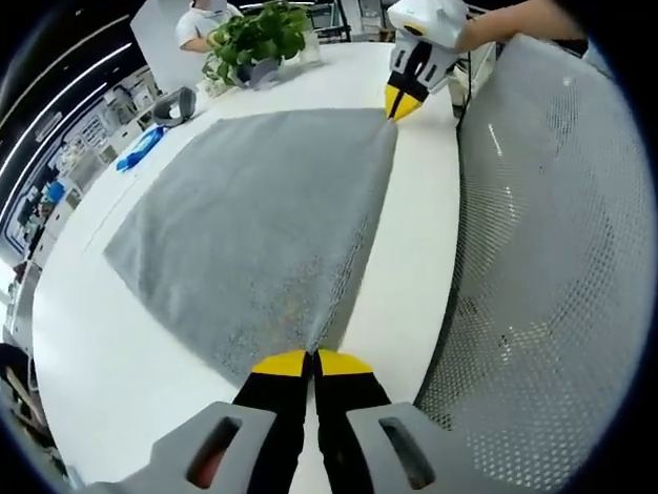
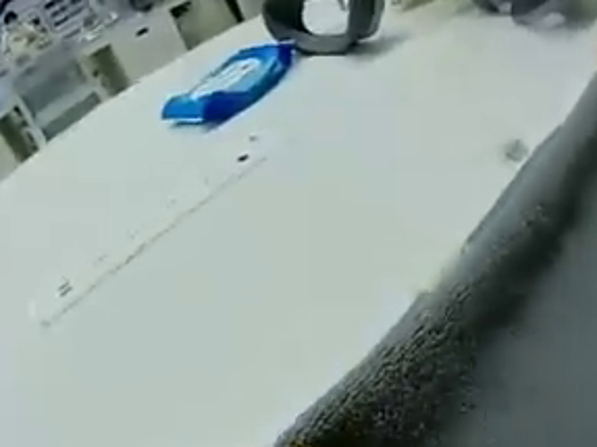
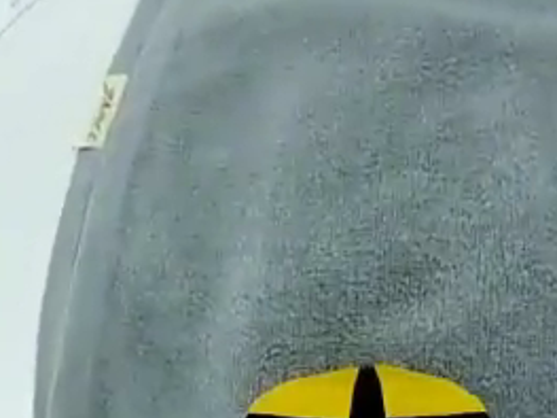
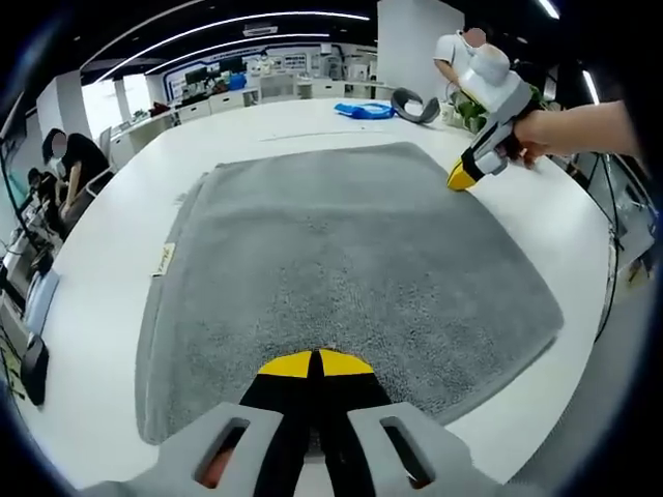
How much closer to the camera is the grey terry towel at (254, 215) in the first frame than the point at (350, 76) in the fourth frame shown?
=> 247.6 centimeters
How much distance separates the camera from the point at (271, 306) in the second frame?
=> 25.2 centimeters
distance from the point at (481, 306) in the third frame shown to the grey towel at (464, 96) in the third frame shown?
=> 7.1 centimeters
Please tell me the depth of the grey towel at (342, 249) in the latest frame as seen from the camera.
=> 16.9 centimeters
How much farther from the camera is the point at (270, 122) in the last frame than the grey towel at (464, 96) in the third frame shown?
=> 36.6 centimeters
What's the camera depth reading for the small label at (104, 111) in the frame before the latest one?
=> 20.1 centimeters
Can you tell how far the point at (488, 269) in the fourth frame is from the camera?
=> 15.7 centimeters
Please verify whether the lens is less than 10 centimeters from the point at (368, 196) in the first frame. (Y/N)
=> N
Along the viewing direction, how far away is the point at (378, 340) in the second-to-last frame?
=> 12.1 centimeters
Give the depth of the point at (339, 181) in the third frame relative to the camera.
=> 14.4 centimeters
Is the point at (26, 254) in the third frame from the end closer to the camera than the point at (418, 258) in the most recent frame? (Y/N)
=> N
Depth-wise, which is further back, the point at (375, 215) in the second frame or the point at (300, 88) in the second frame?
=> The point at (300, 88) in the second frame
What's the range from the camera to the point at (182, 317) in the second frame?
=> 27.1 centimeters
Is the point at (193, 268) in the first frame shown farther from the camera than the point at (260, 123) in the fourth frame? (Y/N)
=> N
